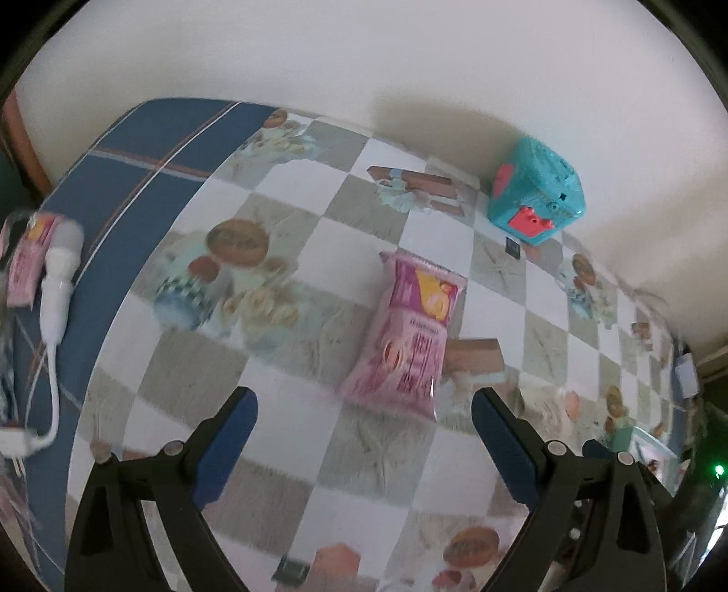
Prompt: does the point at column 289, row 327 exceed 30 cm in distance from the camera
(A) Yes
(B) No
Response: B

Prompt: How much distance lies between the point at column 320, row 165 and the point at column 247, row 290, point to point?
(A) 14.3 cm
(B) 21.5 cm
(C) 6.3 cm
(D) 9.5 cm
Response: A

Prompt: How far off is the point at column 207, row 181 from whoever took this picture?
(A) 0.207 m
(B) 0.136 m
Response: A

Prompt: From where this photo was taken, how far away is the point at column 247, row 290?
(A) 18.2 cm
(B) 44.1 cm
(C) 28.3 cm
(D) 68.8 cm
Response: A

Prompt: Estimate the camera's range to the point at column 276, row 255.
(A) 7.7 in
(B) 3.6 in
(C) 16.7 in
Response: A

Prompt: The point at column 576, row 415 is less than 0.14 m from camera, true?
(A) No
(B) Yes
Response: A

